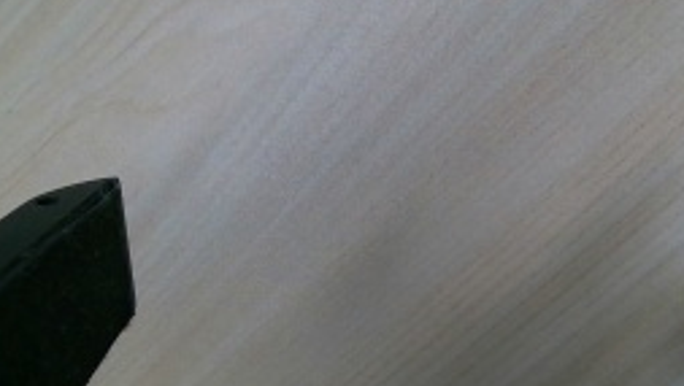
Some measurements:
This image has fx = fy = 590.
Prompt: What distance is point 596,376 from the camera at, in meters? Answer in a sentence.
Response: The camera is 0.117 m from point 596,376.

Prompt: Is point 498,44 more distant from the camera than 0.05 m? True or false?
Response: true

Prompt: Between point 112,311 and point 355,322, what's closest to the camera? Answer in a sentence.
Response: Point 112,311 is closer to the camera.

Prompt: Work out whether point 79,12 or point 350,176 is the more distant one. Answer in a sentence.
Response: My answer is point 79,12.

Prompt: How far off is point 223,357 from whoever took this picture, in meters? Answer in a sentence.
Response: I'd say 0.143 m.

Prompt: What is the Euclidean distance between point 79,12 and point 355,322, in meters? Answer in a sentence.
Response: That's roughly 0.108 m.

